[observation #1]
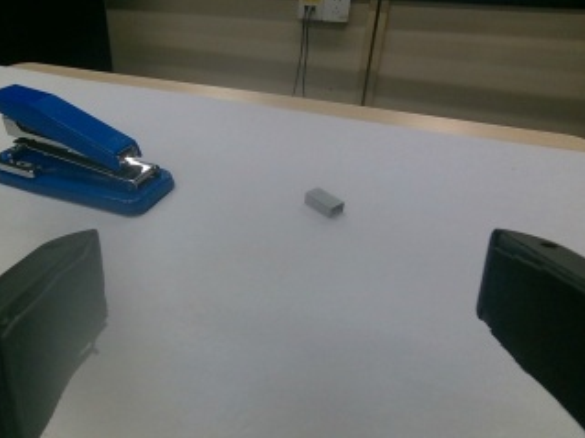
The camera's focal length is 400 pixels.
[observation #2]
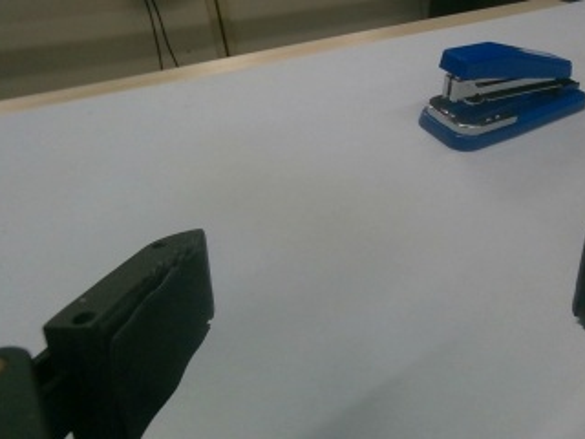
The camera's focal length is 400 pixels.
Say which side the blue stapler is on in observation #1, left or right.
left

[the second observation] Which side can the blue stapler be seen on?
right

